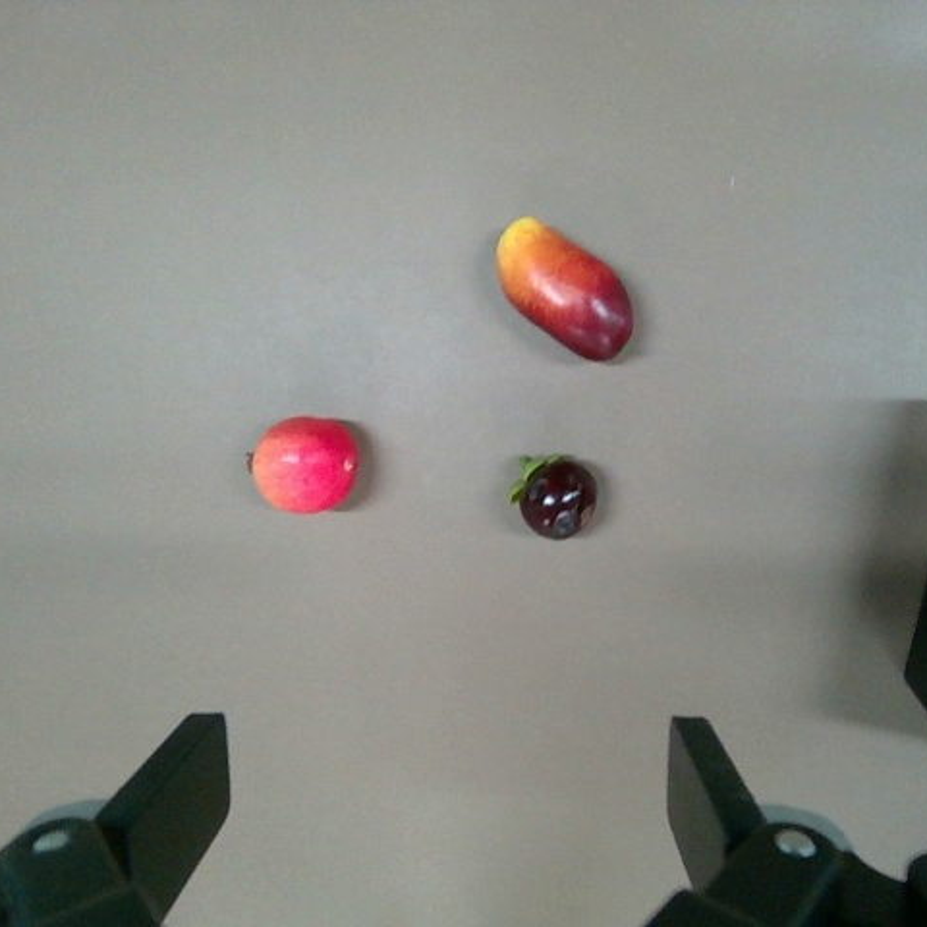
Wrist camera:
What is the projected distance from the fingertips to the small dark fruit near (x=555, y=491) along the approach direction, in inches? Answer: 15.1 inches.
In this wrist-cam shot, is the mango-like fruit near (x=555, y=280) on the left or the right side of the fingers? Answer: Pretty sure it's right.
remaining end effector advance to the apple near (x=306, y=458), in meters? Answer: Around 0.396 meters forward.
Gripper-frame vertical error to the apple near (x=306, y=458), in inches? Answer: Shift 1.5 inches up.
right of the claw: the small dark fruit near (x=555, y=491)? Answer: Yes.
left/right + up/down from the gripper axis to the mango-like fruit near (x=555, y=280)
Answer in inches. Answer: It's 2.0 inches right and 6.4 inches up.
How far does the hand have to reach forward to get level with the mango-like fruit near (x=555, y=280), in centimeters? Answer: 37.7 centimeters from the fingertips.
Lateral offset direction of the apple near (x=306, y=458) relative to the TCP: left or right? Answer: Left for the apple near (x=306, y=458).
